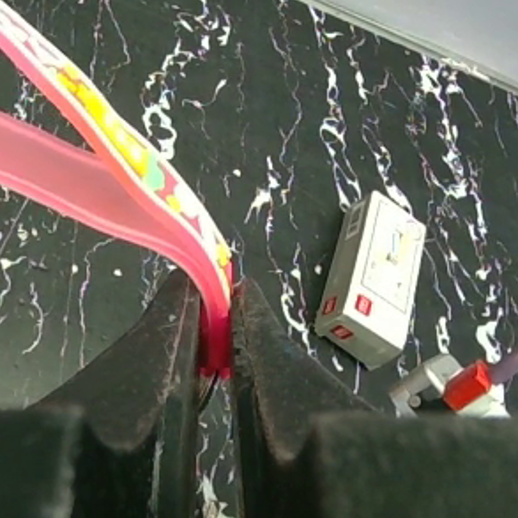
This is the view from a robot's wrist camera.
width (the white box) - 5.9 cm
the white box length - 11.7 cm
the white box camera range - 47.2 cm
